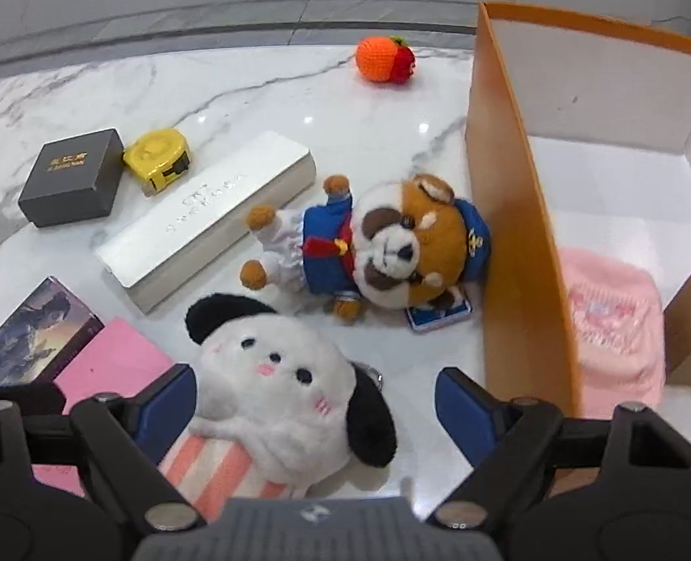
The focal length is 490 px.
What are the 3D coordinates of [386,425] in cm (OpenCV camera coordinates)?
(1.8, 6.2, 20.3)

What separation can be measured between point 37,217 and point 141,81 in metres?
0.214

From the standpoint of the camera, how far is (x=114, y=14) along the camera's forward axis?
1534 millimetres

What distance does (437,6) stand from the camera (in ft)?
4.623

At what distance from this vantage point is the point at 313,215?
0.269m

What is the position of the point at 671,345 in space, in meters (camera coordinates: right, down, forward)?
(0.189, 0.040, 0.238)

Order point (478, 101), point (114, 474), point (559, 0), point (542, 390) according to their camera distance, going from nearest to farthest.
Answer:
point (114, 474)
point (542, 390)
point (478, 101)
point (559, 0)

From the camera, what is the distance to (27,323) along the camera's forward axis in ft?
0.858

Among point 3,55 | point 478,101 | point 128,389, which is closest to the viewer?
point 128,389

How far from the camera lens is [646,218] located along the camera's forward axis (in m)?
0.321

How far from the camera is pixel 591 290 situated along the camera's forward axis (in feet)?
0.797

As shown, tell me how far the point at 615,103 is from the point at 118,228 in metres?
0.398

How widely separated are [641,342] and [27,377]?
339 millimetres

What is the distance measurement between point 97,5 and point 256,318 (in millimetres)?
1897

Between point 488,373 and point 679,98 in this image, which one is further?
point 679,98

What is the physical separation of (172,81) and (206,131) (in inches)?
4.38

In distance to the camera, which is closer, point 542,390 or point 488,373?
point 542,390

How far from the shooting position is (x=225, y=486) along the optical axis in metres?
0.174

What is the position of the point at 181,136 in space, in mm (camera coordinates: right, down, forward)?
(-130, -114, 363)

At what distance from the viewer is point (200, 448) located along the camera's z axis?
18.1 centimetres

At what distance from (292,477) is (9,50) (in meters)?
2.213

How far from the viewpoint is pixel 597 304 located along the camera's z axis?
239 millimetres
